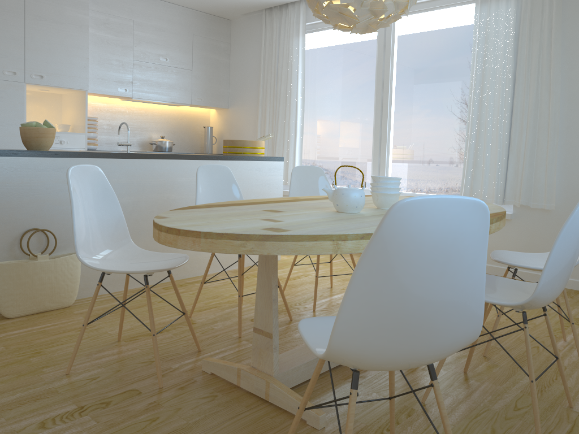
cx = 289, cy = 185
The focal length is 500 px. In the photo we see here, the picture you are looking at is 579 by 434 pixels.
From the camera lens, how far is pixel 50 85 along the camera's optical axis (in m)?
4.74

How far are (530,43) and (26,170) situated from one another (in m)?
3.79

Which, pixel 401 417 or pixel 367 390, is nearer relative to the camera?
pixel 401 417

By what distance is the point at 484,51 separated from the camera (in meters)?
4.23

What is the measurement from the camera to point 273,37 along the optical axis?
593 centimetres

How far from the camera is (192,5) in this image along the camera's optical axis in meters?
5.96

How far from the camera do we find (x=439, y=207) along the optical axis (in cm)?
111

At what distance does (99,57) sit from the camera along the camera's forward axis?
5282 mm

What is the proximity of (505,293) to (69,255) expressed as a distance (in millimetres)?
2429

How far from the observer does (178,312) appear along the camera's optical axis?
3023mm

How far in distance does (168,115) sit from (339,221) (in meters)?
4.90

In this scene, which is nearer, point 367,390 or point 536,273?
point 367,390

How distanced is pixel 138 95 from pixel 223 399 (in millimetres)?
4349

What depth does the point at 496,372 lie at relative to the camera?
2.32 meters

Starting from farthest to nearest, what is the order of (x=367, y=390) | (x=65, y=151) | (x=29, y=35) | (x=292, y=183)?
(x=29, y=35) > (x=292, y=183) > (x=65, y=151) > (x=367, y=390)

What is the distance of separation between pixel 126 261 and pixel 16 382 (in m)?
0.65

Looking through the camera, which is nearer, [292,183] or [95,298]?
[95,298]

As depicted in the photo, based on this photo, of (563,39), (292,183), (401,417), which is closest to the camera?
(401,417)

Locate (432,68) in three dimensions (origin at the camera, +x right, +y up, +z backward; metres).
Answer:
(1.36, 1.11, -4.75)

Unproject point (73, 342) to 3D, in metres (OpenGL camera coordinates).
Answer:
(-1.09, -0.79, -2.52)

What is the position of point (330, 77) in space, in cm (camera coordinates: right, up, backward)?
(46, 120, -558)

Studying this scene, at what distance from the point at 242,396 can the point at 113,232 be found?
39.3 inches

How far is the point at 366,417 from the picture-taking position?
6.16 feet
